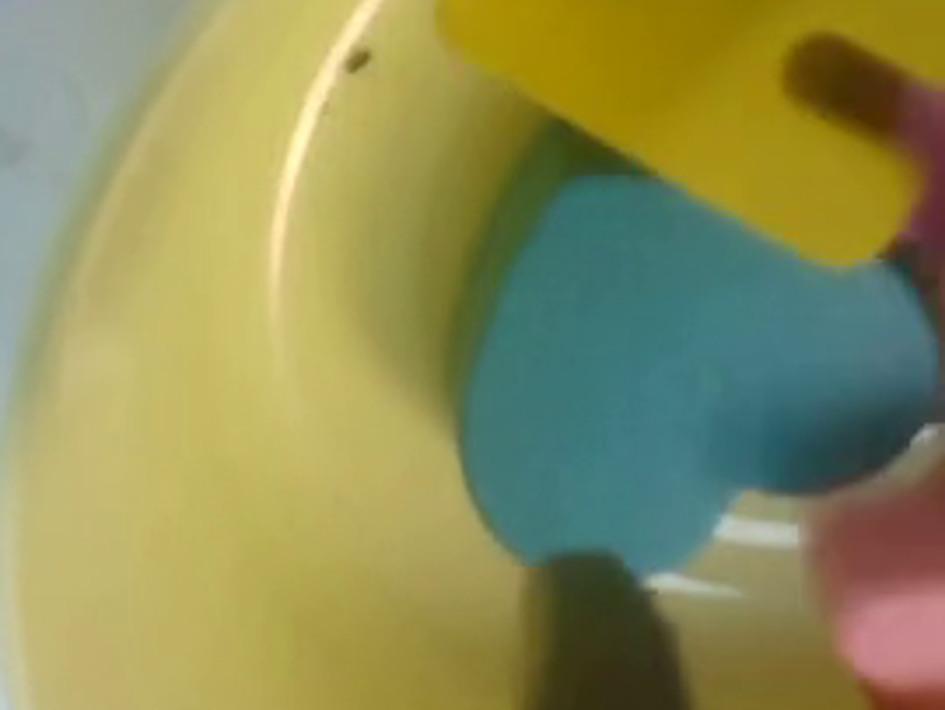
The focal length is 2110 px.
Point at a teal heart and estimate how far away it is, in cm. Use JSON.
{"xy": [670, 365], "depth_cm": 16.2}
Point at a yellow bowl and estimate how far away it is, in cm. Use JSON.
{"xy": [267, 638], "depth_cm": 17.0}
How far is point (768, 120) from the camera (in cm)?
14.6
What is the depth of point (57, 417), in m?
0.141
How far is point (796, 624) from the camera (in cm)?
18.3
